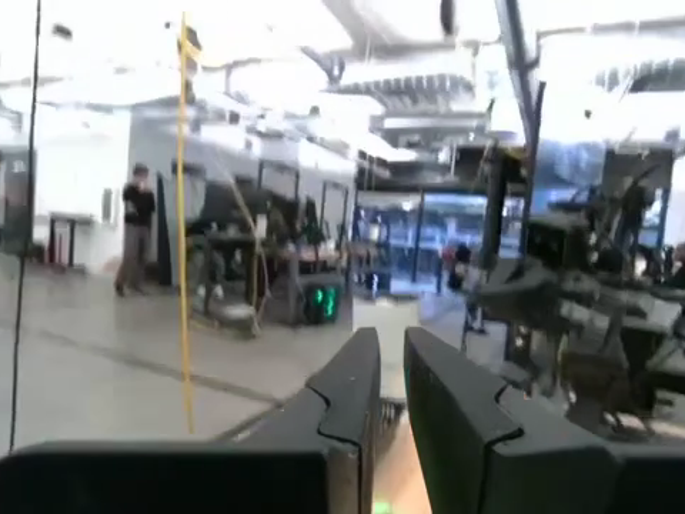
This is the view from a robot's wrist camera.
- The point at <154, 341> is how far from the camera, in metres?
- It's roughly 3.7 metres from the lens.
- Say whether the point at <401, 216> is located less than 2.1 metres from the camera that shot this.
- no
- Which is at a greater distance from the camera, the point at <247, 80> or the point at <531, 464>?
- The point at <247, 80>, by depth.
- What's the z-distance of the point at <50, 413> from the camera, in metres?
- Roughly 2.3 metres.
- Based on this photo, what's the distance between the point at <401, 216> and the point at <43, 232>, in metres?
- About 4.4 metres apart.
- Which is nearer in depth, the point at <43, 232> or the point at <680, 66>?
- The closer one is the point at <680, 66>.
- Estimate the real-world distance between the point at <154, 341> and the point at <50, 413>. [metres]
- Just about 1.4 metres.
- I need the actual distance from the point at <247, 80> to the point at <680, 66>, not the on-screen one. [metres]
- Straight line: 3.9 metres.
